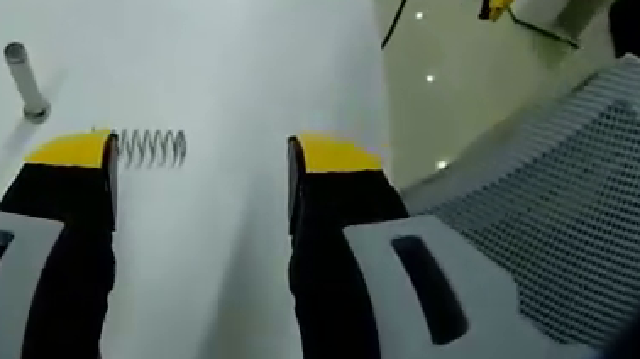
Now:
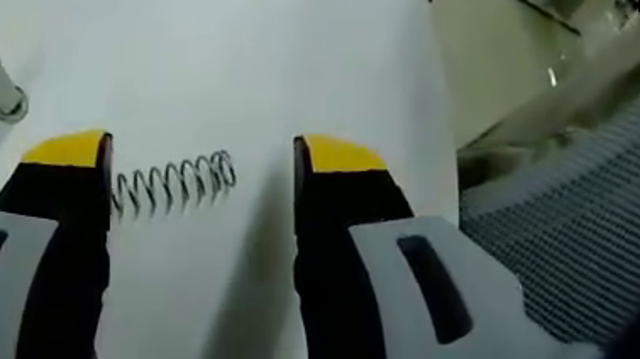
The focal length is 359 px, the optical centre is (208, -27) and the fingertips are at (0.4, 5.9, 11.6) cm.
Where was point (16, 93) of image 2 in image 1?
[42, 101]
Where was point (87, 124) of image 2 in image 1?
[102, 123]
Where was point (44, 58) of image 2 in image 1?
[63, 77]
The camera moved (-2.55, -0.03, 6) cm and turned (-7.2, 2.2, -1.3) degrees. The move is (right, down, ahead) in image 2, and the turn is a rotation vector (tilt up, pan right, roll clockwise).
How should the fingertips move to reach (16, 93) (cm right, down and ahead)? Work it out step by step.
Match in image 1: (42, 101)
Lens distortion: too large to triangulate
Depth ≈ 12.2 cm
Right of the camera ≈ -7.6 cm
Down from the camera ≈ 4.8 cm
Offset = (right, down, depth) - fingertips = (-7.6, 4.8, 12.2) - (0.4, 5.9, 11.6) = (-8.0, -1.1, 0.6) cm
If I closed now, would that point be between the fingertips? no
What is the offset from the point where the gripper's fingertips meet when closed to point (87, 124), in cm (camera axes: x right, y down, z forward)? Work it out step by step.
Match in image 1: (102, 123)
Lens distortion: too large to triangulate
Depth ≈ 13.1 cm
Right of the camera ≈ -4.9 cm
Down from the camera ≈ 6.1 cm
Offset = (right, down, depth) - fingertips = (-4.9, 6.1, 13.1) - (0.4, 5.9, 11.6) = (-5.3, 0.2, 1.5) cm
If I closed now, would that point be between the fingertips? no
